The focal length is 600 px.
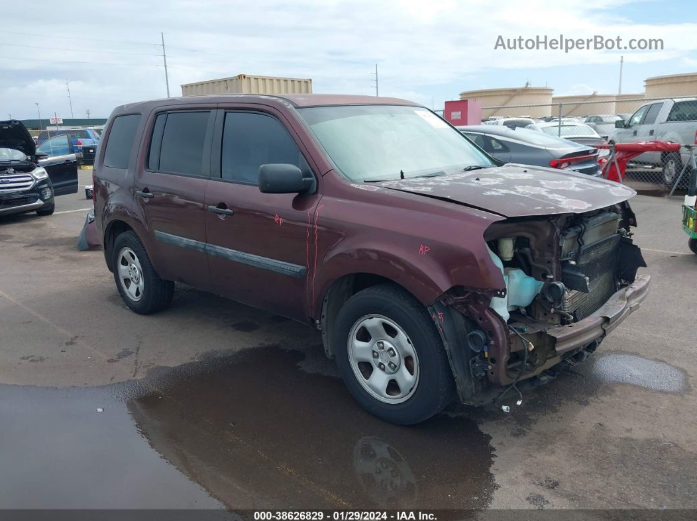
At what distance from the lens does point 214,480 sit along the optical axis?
3216 millimetres

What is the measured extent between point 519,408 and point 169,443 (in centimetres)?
220

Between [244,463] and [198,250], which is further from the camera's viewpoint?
[198,250]

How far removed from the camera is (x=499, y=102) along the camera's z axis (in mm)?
43707

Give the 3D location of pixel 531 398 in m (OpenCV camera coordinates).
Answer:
(1.22, 0.93, 4.04)

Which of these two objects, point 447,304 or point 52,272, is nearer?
point 447,304

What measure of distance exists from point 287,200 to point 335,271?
2.20ft

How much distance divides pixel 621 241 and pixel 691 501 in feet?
6.49

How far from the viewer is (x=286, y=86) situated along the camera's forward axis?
53.7ft

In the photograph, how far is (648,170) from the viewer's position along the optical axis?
49.0ft

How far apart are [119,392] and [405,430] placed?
2075 millimetres

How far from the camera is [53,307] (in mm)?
6281

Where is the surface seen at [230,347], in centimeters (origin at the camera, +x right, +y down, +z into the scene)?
(-99, 73, 504)

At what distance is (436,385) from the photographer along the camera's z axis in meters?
3.34

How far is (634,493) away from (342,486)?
4.78ft

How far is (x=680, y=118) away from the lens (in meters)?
13.3

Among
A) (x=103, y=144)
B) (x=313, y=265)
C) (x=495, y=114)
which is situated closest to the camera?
(x=313, y=265)

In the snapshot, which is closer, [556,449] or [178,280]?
[556,449]

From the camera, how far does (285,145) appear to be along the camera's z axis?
13.9 feet

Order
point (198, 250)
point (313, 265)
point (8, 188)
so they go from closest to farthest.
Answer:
1. point (313, 265)
2. point (198, 250)
3. point (8, 188)

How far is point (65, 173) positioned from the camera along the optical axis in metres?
12.7

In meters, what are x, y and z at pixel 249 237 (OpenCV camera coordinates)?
(-0.72, -0.16, 4.37)

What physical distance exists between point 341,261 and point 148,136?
269 centimetres
